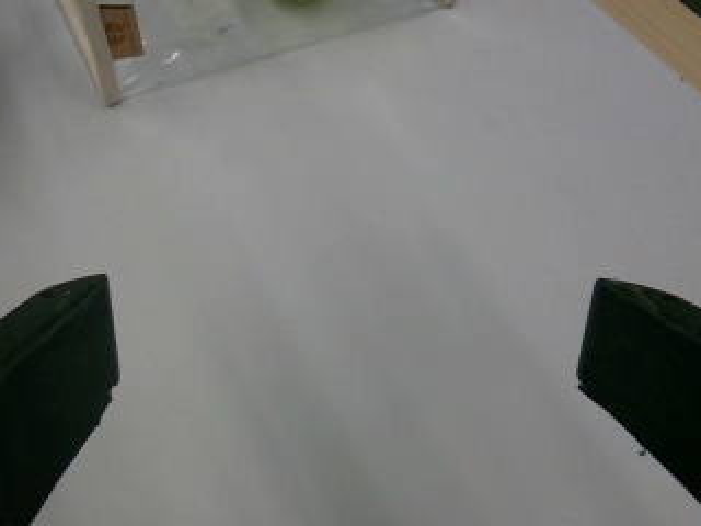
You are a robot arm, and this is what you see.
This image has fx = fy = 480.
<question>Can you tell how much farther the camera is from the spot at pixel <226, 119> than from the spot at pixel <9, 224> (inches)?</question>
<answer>1.8 inches</answer>
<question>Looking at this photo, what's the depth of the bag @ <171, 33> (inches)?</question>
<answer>11.9 inches</answer>
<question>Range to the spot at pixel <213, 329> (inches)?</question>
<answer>8.6 inches</answer>
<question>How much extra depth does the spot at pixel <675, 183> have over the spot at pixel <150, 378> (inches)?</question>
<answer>3.5 inches</answer>
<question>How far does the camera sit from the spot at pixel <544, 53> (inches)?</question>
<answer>13.1 inches</answer>
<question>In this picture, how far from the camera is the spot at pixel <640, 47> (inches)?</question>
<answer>13.7 inches</answer>
